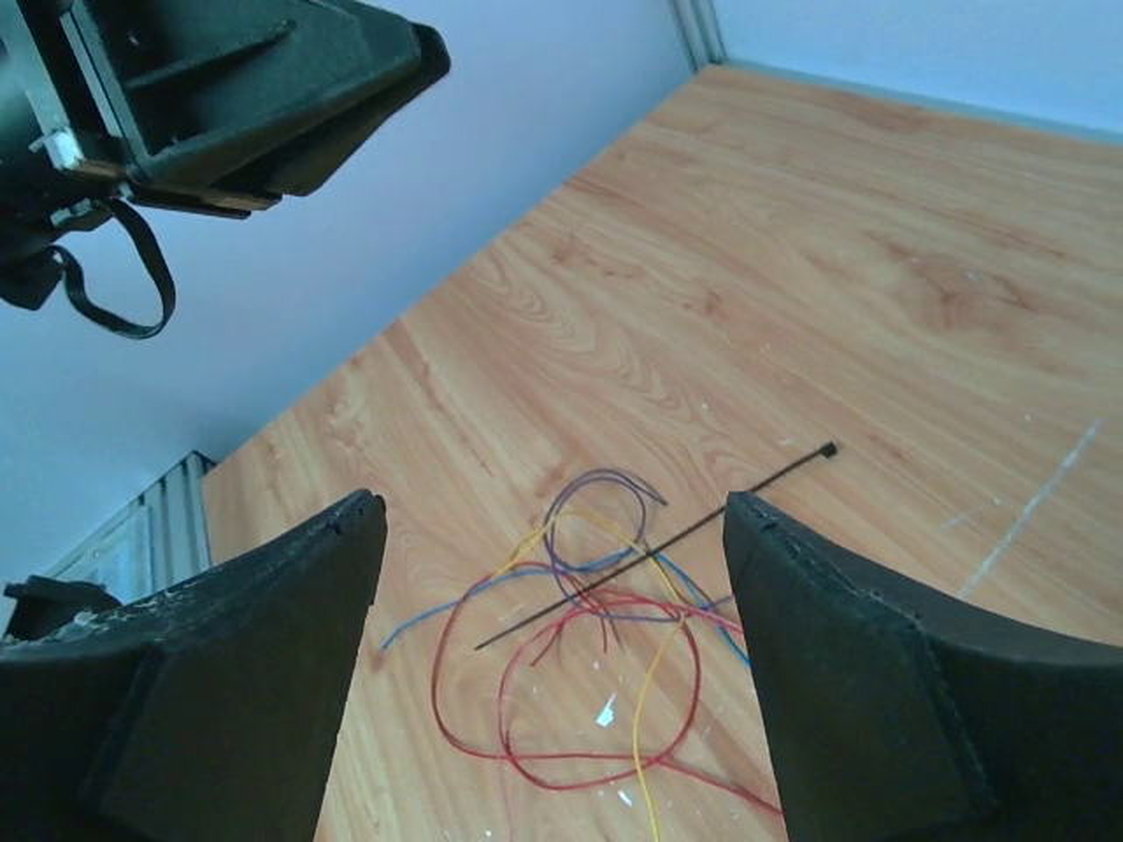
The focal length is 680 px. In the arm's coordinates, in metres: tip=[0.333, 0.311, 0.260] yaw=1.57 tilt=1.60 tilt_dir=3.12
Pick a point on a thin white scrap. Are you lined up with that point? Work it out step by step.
Thin white scrap: at (1081, 446)
Where the gripper would land if lowered vertically: (769, 780)
Error right in the image ≈ 0.186 m
Error up in the image ≈ 0.131 m
Image right, in the arm's axes = (cos(yaw), sin(yaw)) = (cos(1.57), sin(1.57)) = (0.001, 1.000)
Image up, in the arm's axes = (-sin(yaw), cos(yaw)) = (-1.000, 0.001)
Move = error right * image right + error up * image up = 0.186 * (0.001, 1.000) + 0.131 * (-1.000, 0.001) = (-0.131, 0.186) m
New position = tip + move = (0.333, 0.311) + (-0.131, 0.186) = (0.202, 0.497) m
Distance to move = sqrt((-0.131)^2 + 0.186^2) = 0.228 m
Lined up (within 0.02 m)? 0.228 >= 0.02, so no
